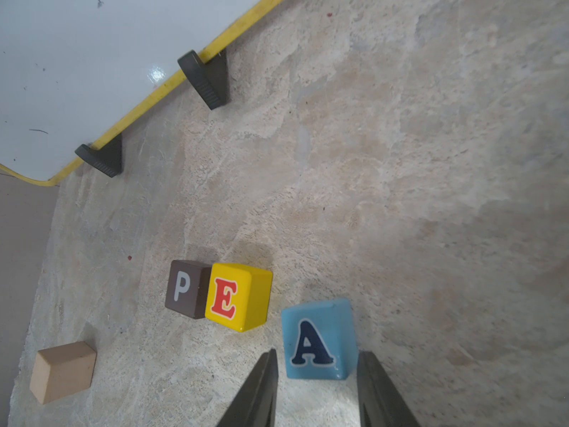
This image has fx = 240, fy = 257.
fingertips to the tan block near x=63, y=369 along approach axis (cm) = 6.7
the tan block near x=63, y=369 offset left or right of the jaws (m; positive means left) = 0.217
